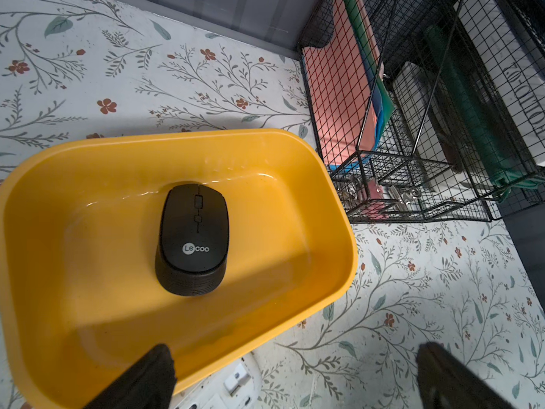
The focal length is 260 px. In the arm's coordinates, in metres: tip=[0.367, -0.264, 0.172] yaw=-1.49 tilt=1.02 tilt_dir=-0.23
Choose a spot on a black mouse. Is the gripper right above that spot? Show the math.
Black mouse: pixel (191, 259)
Spot straight below the gripper: (231, 354)
Offset right in the picture ≈ -0.032 m
Offset up in the picture ≈ 0.064 m
Picture right, in the arm's axes = (cos(yaw), sin(yaw)) = (cos(-1.49), sin(-1.49)) = (0.081, -0.997)
Picture up, in the arm's axes = (-sin(yaw), cos(yaw)) = (0.997, 0.081)
Move = offset right · picture right + offset up · picture up = -0.032 · (0.081, -0.997) + 0.064 · (0.997, 0.081) = (0.061, 0.037) m
Target = tip + move = (0.367, -0.264) + (0.061, 0.037) = (0.428, -0.227) m
Length of the move = √(0.061² + 0.037²) = 0.071 m
Lined up (within 0.02 m)? 0.071 ≥ 0.02, so no
